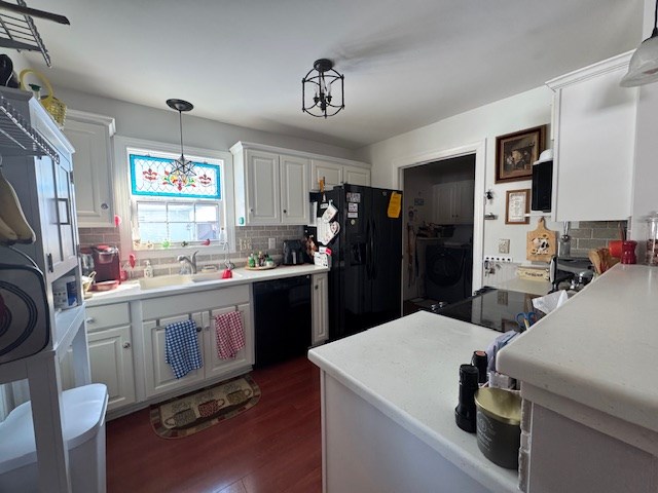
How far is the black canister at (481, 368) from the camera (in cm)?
65.3
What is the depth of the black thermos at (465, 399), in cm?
57.9
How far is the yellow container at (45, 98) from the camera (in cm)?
127.9
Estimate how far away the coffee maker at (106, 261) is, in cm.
207.2
